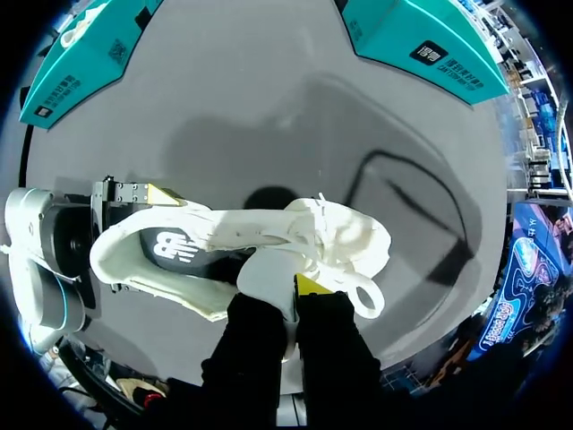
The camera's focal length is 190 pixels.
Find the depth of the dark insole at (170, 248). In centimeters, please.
16.3 centimeters
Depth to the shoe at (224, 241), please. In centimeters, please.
15.6 centimeters
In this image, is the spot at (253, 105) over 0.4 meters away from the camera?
nope
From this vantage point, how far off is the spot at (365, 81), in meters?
0.223 meters
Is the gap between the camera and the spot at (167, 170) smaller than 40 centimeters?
yep
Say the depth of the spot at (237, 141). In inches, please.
8.2 inches
